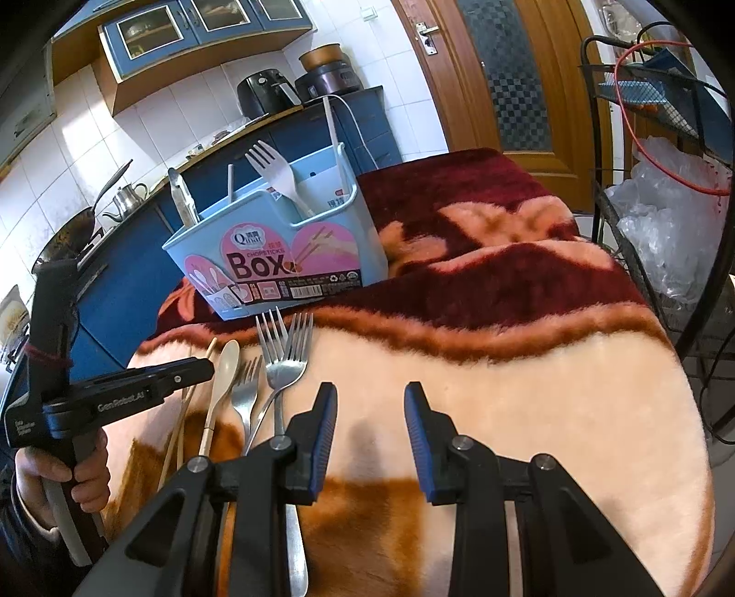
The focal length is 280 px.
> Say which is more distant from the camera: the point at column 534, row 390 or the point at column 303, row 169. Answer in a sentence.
The point at column 303, row 169 is the farther one.
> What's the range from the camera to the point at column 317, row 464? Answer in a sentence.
Its depth is about 7.5cm.
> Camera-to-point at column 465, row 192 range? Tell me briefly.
Somewhere near 28.2cm.
